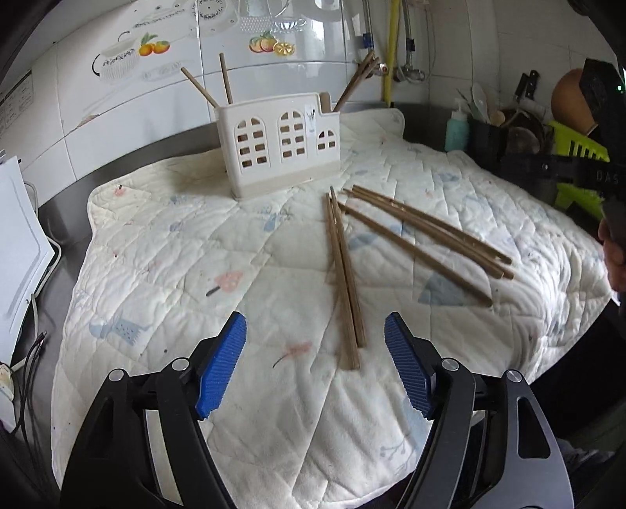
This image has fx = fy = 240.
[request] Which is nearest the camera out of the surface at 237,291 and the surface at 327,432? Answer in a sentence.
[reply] For the surface at 237,291 versus the surface at 327,432, closer to the camera is the surface at 327,432.
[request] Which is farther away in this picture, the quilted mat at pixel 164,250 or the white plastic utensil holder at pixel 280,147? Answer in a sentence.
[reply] Measured from the camera, the farther of the quilted mat at pixel 164,250 and the white plastic utensil holder at pixel 280,147 is the white plastic utensil holder.
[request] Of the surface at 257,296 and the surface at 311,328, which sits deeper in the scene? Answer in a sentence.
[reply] Of the two, the surface at 257,296 and the surface at 311,328, the farther is the surface at 257,296.
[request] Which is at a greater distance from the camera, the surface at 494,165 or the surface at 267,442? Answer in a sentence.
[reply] Between the surface at 494,165 and the surface at 267,442, the greater distance from the camera belongs to the surface at 494,165.
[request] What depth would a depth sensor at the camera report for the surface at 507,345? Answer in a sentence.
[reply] The depth of the surface at 507,345 is 0.129 m.
